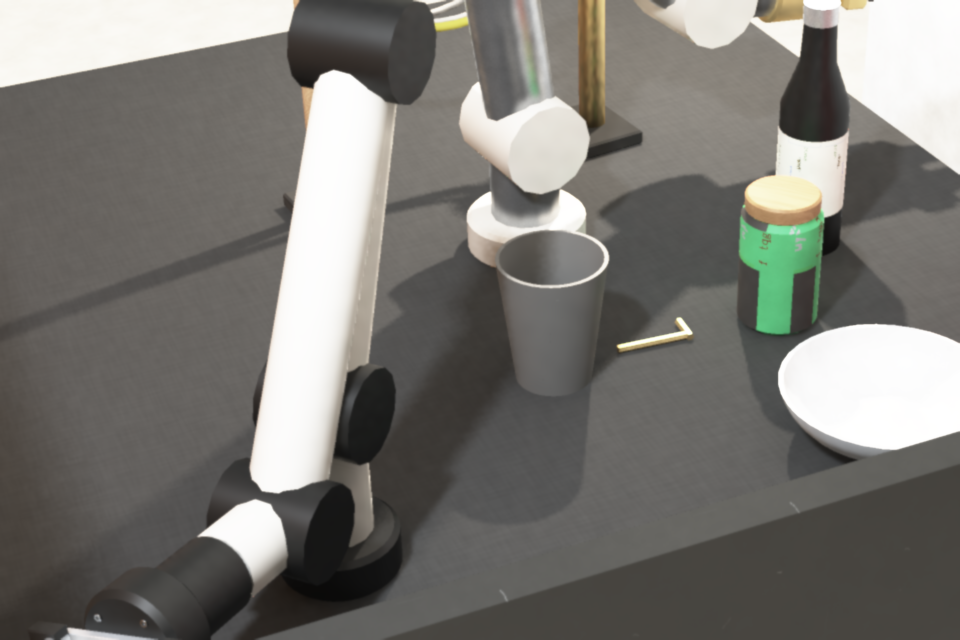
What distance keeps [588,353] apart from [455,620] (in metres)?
0.758

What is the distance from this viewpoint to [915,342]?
144.1 cm

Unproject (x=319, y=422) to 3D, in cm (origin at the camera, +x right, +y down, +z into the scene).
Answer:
(-10.2, 6.5, 115.6)

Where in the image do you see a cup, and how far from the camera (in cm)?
[552, 313], 140.3 cm

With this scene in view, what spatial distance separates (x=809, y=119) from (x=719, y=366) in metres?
0.235

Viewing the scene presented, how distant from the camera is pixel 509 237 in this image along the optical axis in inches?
63.13

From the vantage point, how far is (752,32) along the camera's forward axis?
2.034 metres

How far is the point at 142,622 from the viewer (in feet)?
3.400

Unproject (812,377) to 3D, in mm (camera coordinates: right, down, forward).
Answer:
(262, 45, 1431)

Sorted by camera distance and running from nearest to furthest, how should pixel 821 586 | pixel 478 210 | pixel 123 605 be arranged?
1. pixel 821 586
2. pixel 123 605
3. pixel 478 210

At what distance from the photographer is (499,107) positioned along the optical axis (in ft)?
5.098

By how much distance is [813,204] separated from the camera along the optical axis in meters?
1.458

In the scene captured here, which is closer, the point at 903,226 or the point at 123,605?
the point at 123,605

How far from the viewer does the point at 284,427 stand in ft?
3.778

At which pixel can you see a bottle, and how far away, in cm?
(817, 116), 154.8 cm

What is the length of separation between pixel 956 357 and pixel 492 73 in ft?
1.467

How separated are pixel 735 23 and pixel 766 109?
23.5 centimetres

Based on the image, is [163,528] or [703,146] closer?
[163,528]

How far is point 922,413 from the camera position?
1413 mm
